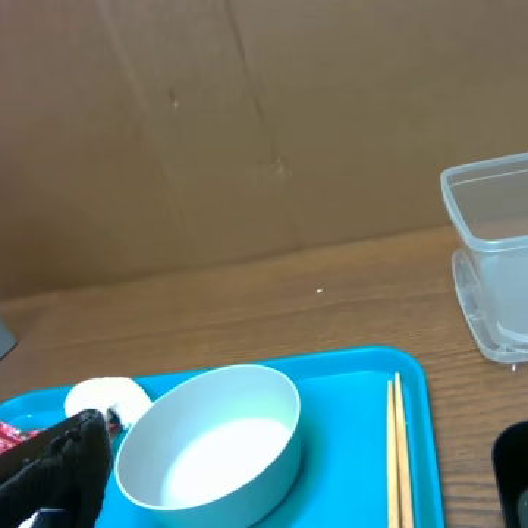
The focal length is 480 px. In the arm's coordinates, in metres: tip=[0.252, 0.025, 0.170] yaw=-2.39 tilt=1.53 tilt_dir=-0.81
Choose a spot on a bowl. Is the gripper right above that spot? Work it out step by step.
Bowl: pixel (207, 464)
Going straight down, the gripper lands: below the image
Offset right in the image ~ -0.136 m
Offset up in the image ~ 0.165 m
Image right, in the arm's axes = (cos(yaw), sin(yaw)) = (cos(-2.39), sin(-2.39)) = (-0.731, -0.683)
Image up, in the arm's axes = (-sin(yaw), cos(yaw)) = (0.683, -0.731)
Move = offset right * image right + offset up * image up = -0.136 * (-0.731, -0.683) + 0.165 * (0.683, -0.731) = (0.212, -0.028) m
Target = tip + move = (0.252, 0.025) + (0.212, -0.028) = (0.464, -0.003) m
Length of the move = sqrt(0.212**2 + (-0.028)**2) = 0.214 m
Lined up (within 0.02 m)? 0.214 >= 0.02, so no
